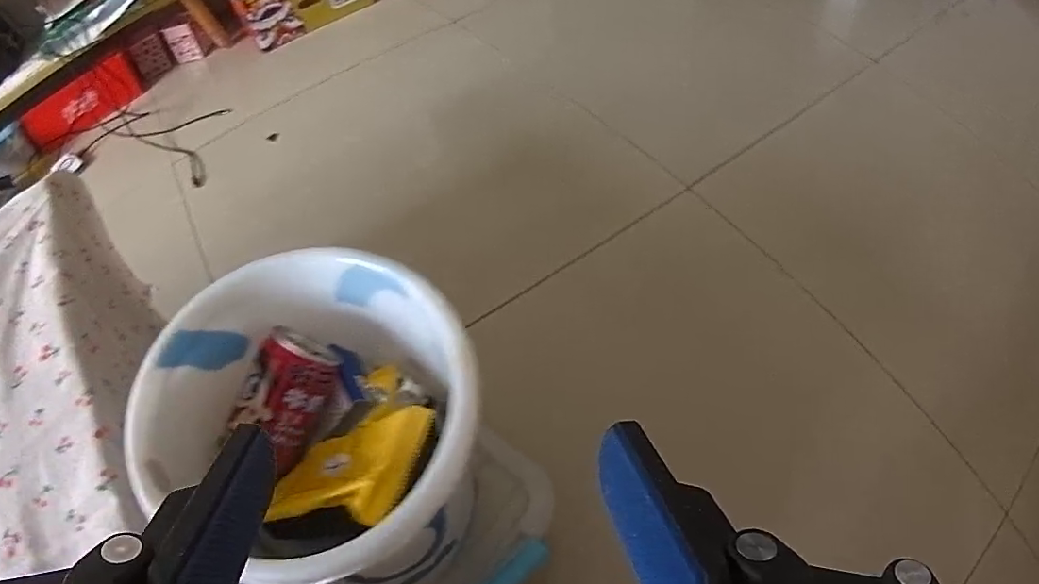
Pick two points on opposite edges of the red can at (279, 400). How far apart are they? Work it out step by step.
Physical size ~ 5.2 cm
Opposite edges: (244, 385), (322, 418)
Size in pixels = sqrt((322 - 244)**2 + (418 - 385)**2) = 85 px
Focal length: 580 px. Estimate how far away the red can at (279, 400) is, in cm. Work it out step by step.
Distance = focal length * physical size / size in pixels = 580 * 5.2 / 85 = 35.5 cm
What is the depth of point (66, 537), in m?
0.238
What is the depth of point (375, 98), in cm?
94.1
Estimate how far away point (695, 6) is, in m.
0.990
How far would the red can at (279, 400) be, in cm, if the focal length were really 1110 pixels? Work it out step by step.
Distance = focal length * physical size / size in pixels = 1110 * 5.2 / 85 = 67.9 cm
